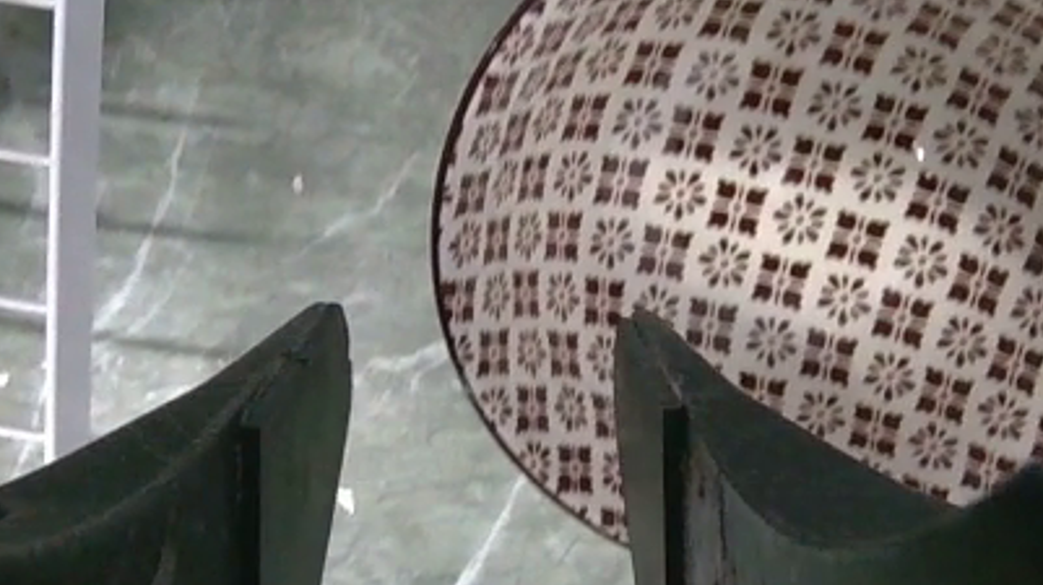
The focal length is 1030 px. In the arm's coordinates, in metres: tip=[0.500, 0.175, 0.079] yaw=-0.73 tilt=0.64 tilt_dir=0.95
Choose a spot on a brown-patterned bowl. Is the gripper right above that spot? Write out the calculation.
Brown-patterned bowl: at (838, 185)
Spot straight below the gripper: (506, 289)
Gap right in the picture: about 0.060 m
Gap up in the picture: about 0.009 m
Picture right, in the arm's axes = (cos(yaw), sin(yaw)) = (cos(-0.73), sin(-0.73)) = (0.745, -0.667)
Picture up, in the arm's axes = (-sin(yaw), cos(yaw)) = (0.667, 0.745)
Move = gap right * picture right + gap up * picture up = 0.060 * (0.745, -0.667) + 0.009 * (0.667, 0.745) = (0.051, -0.033) m
Target = tip + move = (0.500, 0.175) + (0.051, -0.033) = (0.551, 0.142) m
Distance to move = sqrt(0.051^2 + (-0.033)^2) = 0.061 m
Lined up (within 0.02 m)? 0.061 >= 0.02, so no
